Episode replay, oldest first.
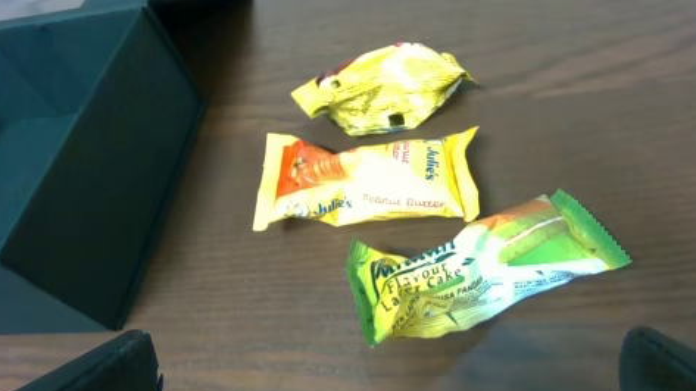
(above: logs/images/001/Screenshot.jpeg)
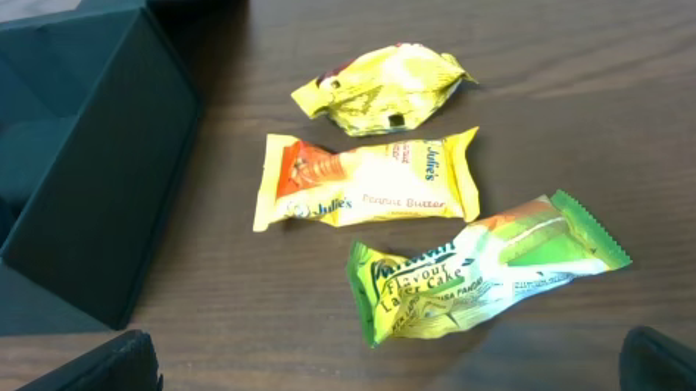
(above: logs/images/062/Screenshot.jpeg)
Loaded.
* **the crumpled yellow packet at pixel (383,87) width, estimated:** 5 cm
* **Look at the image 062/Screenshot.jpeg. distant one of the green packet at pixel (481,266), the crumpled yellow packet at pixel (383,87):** the crumpled yellow packet
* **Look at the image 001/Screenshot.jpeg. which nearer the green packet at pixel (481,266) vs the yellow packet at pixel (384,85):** the green packet
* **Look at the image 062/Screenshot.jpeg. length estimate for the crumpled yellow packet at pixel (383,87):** 9 cm
